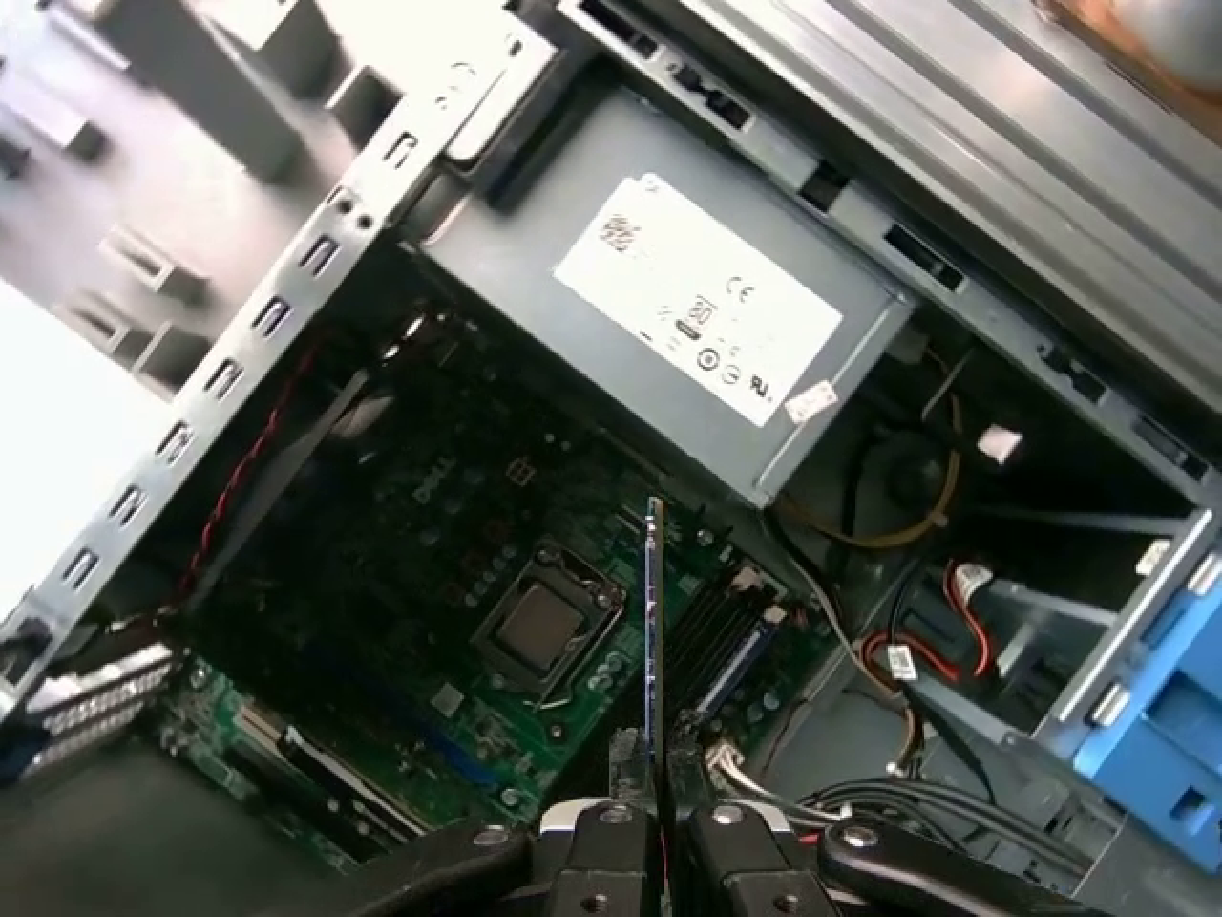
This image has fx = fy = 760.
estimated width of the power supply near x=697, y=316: 8 cm.
